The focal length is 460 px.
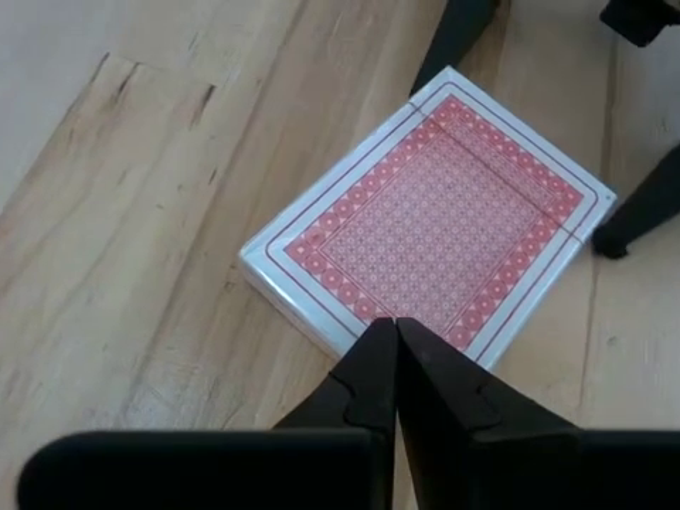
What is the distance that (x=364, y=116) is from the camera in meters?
0.158

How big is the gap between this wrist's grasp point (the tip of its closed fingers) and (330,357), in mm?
27

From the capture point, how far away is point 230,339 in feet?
0.417

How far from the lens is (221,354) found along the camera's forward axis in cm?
12.6

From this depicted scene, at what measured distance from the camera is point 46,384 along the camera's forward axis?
119 mm

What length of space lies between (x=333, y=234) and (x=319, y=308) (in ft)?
0.065

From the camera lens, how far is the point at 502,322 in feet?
0.382

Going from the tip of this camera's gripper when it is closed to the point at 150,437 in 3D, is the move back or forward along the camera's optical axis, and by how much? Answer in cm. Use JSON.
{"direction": "back", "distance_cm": 7.3}

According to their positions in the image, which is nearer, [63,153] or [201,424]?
[201,424]

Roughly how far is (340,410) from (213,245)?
8.6 centimetres

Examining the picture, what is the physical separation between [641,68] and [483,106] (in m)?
0.091

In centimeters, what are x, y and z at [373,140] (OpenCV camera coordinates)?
(1.0, -3.3, 13.1)

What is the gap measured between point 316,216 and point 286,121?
4.9 cm

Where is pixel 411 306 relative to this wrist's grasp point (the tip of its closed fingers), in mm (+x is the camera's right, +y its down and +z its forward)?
(4, -7, 7)

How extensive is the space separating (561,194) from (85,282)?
0.450 ft

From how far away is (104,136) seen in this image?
14.6cm

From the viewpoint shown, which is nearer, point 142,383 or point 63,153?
point 142,383

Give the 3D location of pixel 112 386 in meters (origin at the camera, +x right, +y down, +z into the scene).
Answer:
(-0.059, 0.034, 0.120)

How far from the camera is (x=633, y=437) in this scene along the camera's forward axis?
0.112ft

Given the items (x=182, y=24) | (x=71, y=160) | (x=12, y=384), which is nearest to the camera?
(x=12, y=384)

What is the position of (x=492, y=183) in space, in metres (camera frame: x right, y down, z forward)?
(0.044, -0.020, 0.130)

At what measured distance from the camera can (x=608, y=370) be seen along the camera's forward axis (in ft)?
0.439

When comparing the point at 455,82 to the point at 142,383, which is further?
the point at 455,82

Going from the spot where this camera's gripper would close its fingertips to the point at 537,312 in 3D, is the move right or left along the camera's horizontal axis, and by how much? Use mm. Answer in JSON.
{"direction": "right", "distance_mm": 46}

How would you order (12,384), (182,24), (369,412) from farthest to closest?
1. (182,24)
2. (12,384)
3. (369,412)

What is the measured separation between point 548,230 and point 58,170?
145 mm

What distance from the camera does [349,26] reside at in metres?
0.172
